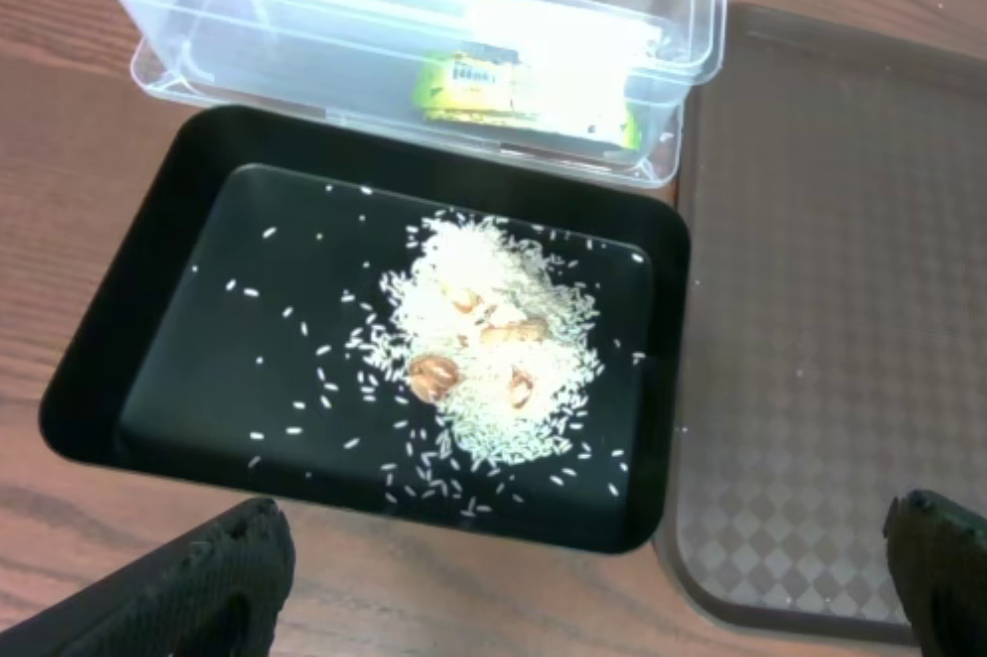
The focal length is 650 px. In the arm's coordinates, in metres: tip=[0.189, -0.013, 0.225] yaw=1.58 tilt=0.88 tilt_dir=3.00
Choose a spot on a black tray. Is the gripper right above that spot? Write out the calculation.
Black tray: pixel (163, 395)
Spot straight below the gripper: (489, 565)
Gap right in the image: about -0.164 m
Gap up in the image: about 0.074 m
Image right, in the arm's axes = (cos(yaw), sin(yaw)) = (cos(1.58), sin(1.58)) = (-0.009, 1.000)
Image up, in the arm's axes = (-sin(yaw), cos(yaw)) = (-1.000, -0.009)
Move = gap right * image right + gap up * image up = -0.164 * (-0.009, 1.000) + 0.074 * (-1.000, -0.009) = (-0.073, -0.165) m
New position = tip + move = (0.189, -0.013) + (-0.073, -0.165) = (0.116, -0.178) m
Length of the move = sqrt((-0.073)^2 + (-0.165)^2) = 0.180 m
Lined up (within 0.02 m)? 0.180 >= 0.02, so no
